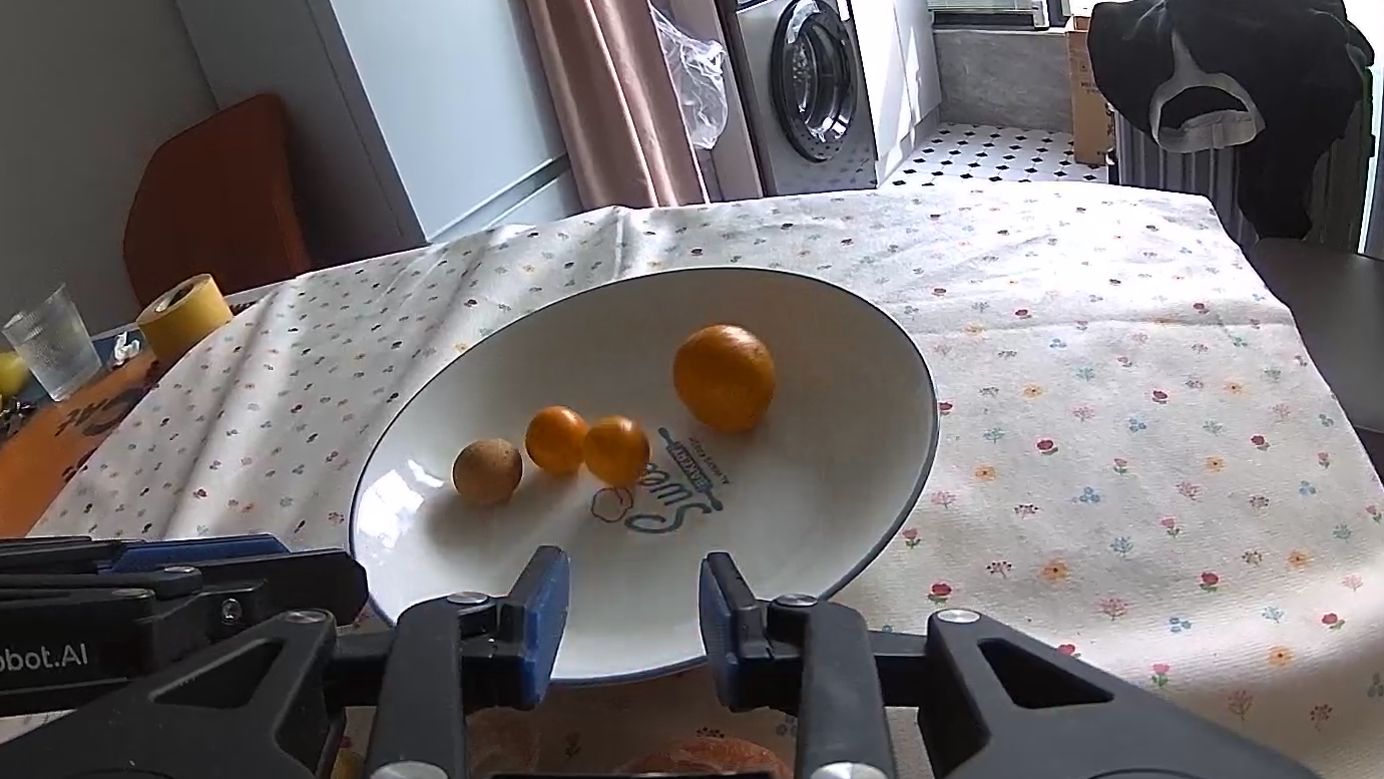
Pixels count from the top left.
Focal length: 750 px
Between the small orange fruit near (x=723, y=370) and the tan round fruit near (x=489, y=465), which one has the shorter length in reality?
The tan round fruit.
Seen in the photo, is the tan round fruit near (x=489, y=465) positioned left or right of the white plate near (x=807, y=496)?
Left.
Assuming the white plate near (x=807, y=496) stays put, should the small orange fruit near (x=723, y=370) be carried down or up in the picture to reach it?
Down.
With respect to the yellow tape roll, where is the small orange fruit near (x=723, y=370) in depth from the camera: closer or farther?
Closer.
